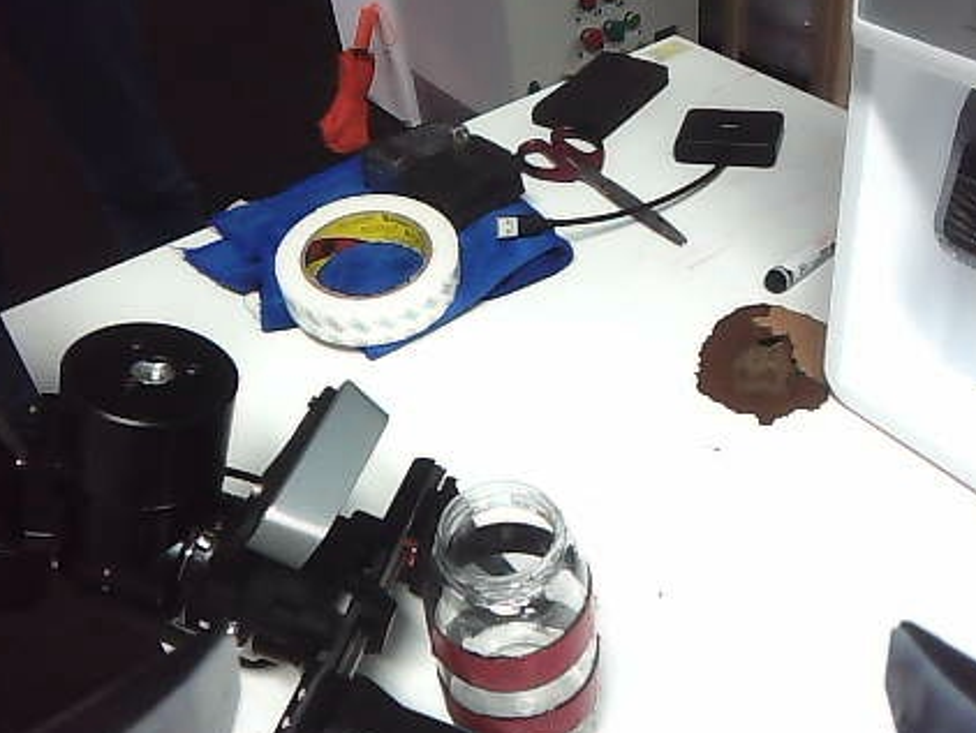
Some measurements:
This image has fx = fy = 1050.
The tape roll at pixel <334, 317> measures one hundred sixteen millimetres across.
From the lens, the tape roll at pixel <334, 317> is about six hundred forty-eight millimetres away.
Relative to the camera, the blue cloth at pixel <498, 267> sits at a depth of six hundred ninety millimetres.
